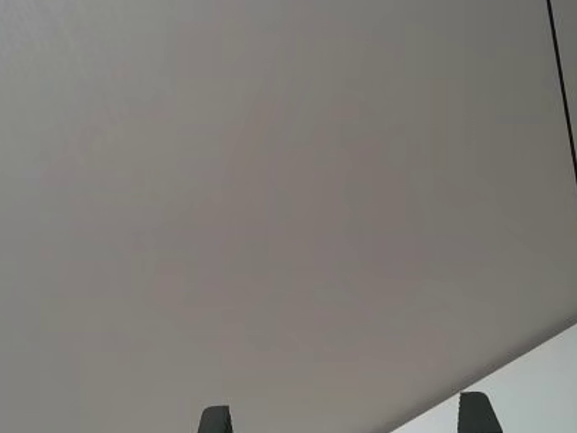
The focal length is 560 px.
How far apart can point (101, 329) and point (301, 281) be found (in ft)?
0.47

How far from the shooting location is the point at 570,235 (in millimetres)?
540

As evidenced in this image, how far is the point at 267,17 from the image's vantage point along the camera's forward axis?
38.7cm

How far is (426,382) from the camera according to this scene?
0.48m

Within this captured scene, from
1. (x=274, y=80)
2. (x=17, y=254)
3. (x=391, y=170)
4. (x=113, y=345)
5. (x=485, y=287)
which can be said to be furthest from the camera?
(x=485, y=287)

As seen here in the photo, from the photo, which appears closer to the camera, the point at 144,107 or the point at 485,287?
the point at 144,107

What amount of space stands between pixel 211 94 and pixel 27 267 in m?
0.16

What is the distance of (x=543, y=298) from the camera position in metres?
0.53

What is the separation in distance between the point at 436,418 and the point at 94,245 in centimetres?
26.2

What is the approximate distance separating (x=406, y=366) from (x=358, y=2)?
0.29m

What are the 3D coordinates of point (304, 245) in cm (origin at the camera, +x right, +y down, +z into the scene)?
(1.2, 2.2, 41.7)

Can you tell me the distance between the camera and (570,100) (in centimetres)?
51.7

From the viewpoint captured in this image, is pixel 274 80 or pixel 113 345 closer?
pixel 113 345

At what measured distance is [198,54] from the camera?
14.62 inches

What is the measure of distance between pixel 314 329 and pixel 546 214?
259 millimetres

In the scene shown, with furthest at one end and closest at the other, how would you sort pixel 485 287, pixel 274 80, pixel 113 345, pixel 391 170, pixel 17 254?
1. pixel 485 287
2. pixel 391 170
3. pixel 274 80
4. pixel 113 345
5. pixel 17 254

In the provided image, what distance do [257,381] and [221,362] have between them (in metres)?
0.03

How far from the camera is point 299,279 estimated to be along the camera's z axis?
1.372 feet

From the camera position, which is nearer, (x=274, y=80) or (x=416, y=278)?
(x=274, y=80)

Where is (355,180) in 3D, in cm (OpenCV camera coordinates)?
(5.1, -2.7, 42.9)

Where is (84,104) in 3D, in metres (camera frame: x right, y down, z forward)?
(-0.123, -0.067, 0.347)

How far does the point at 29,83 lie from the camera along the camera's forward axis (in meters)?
0.33

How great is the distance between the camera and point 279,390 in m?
0.42
